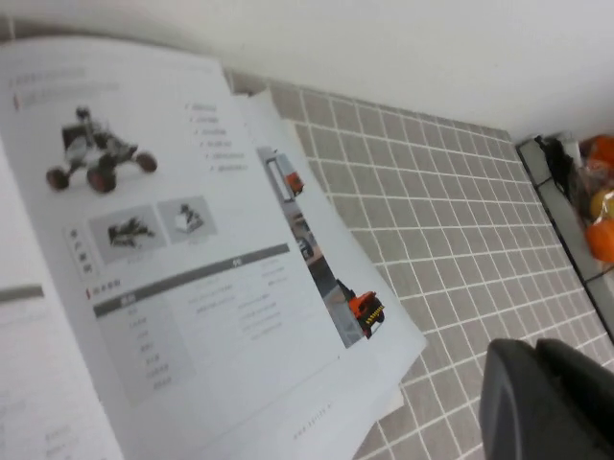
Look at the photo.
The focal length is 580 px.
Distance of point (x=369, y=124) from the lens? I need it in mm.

Point (x=369, y=124) appears at a camera distance of 761 mm.

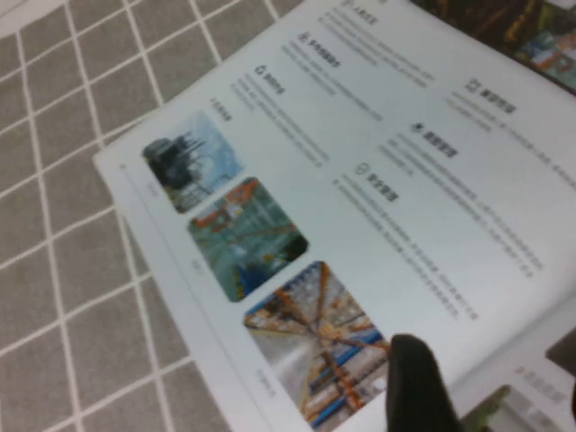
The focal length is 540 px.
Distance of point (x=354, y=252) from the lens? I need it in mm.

Point (x=354, y=252) appears at a camera distance of 216 mm.

